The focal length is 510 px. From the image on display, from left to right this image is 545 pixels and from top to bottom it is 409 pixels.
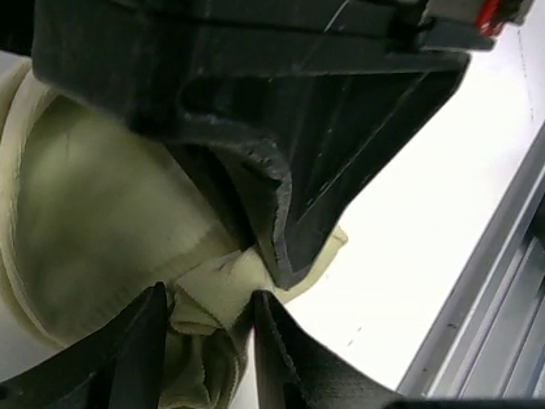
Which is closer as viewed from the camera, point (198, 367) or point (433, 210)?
point (198, 367)

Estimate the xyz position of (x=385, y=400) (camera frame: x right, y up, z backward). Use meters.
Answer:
(0.015, -0.027, -0.070)

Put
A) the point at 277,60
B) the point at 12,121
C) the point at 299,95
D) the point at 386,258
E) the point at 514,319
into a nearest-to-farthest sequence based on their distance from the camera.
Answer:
1. the point at 277,60
2. the point at 299,95
3. the point at 12,121
4. the point at 386,258
5. the point at 514,319

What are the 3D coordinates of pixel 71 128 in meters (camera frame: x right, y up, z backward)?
(-0.054, 0.020, -0.133)

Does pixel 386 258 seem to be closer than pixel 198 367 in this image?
No

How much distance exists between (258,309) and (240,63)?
91mm

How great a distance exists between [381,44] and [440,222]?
0.653 ft

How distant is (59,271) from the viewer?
5.25 inches

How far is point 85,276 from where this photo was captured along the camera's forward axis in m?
0.138

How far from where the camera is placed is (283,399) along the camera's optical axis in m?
0.074

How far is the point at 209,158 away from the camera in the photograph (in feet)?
0.385

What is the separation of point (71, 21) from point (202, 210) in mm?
116

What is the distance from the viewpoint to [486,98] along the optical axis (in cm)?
31.4

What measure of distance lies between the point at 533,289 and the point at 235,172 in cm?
26.3

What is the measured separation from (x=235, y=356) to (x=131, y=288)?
3.6cm

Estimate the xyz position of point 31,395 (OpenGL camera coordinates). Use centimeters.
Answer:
(-3.4, -2.7, -6.8)

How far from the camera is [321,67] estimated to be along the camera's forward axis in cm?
6.7

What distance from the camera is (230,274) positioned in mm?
143

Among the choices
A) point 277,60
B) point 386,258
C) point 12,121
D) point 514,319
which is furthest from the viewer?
point 514,319

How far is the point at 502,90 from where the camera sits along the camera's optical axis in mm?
328

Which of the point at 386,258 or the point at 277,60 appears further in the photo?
the point at 386,258

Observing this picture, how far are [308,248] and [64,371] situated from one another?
0.076 meters

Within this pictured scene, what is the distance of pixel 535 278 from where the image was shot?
0.308m
